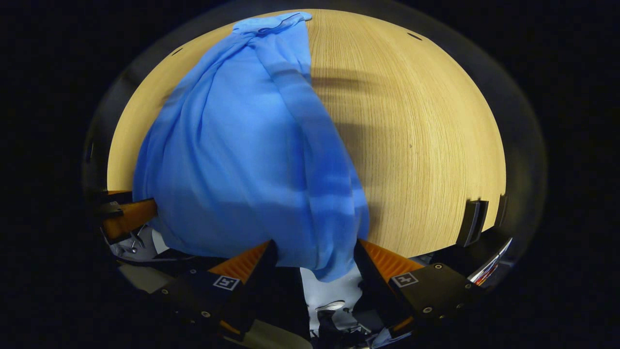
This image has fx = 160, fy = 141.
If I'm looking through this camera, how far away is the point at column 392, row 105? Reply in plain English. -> It's roughly 13.9 centimeters from the lens.
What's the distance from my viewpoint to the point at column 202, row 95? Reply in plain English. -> The point at column 202, row 95 sits about 13.2 centimeters away.
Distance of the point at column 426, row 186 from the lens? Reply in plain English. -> 13.5 centimeters from the camera.
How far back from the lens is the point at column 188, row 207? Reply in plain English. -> About 13.5 centimeters from the camera.
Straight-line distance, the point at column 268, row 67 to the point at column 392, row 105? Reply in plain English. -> That's roughly 15.4 centimeters.
